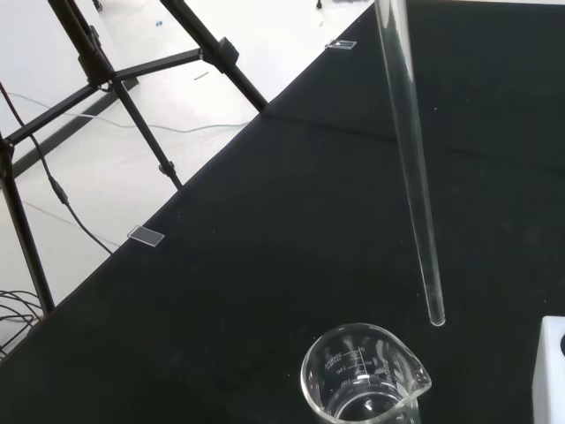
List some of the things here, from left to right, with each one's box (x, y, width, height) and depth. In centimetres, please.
black tripod: [0, 0, 267, 316], 81.2 cm
black cable: [0, 82, 112, 172], 95.1 cm
black cable: [0, 304, 35, 53], 171.3 cm
glass beaker: [300, 323, 132, 101], 37.9 cm

